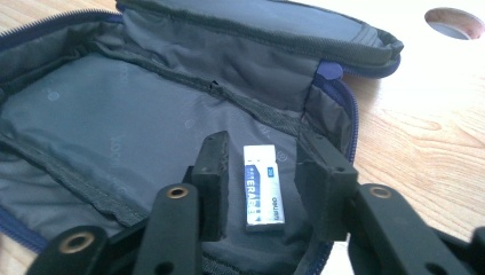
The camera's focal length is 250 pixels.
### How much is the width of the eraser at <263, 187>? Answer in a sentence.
My estimate is 1.7 cm.

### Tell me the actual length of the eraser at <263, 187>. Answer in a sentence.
It's about 4.3 cm long.

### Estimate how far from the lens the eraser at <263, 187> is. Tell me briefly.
12.1 cm from the camera.

